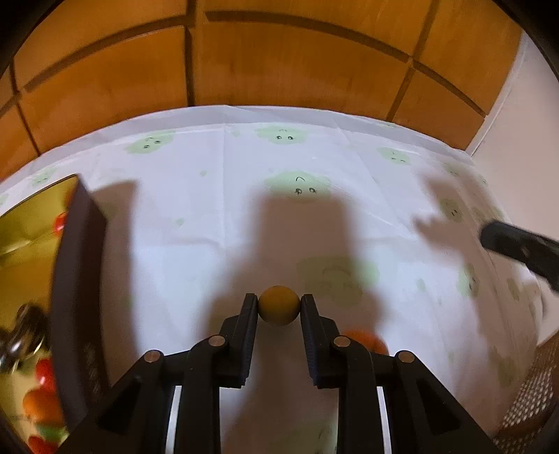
Q1. Point (288, 419) closer than point (392, 220)?
A1. yep

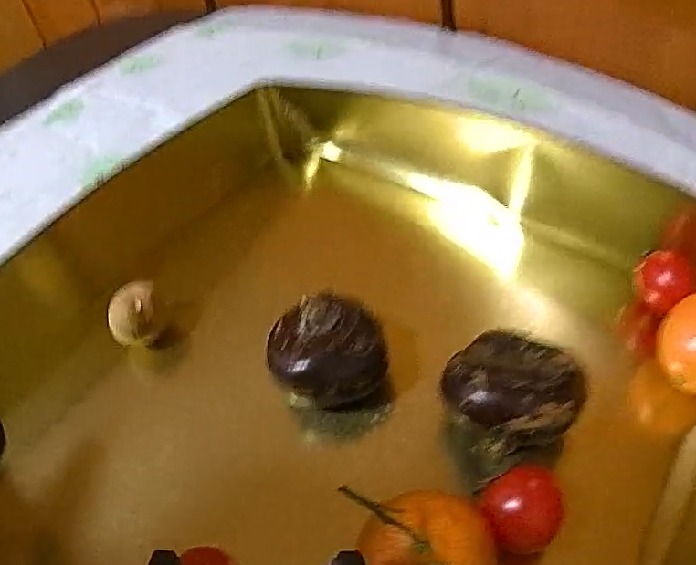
Q2. Point (106, 103) closer than point (194, 301)?
A2. nope

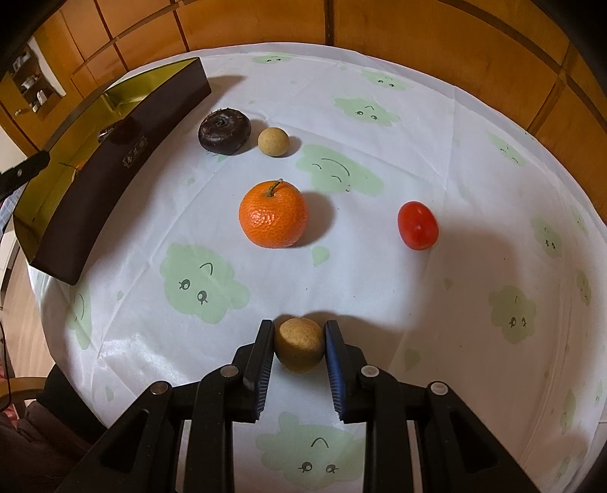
Q3. Point (171, 281) closer than point (280, 421)?
A3. nope

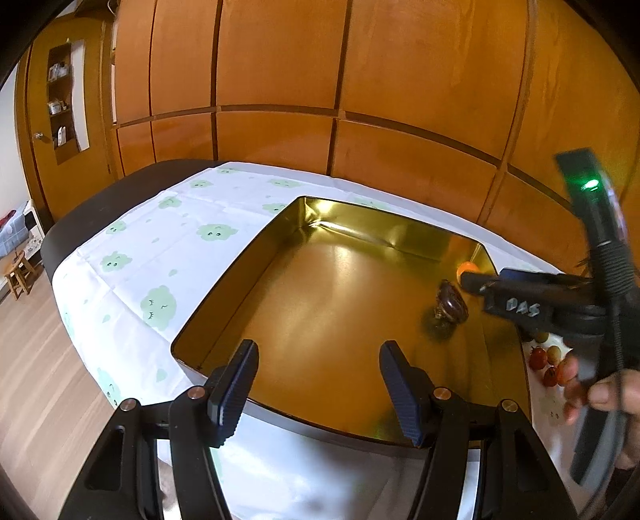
Q4. Point (161, 104) closer than point (132, 337)?
A4. nope

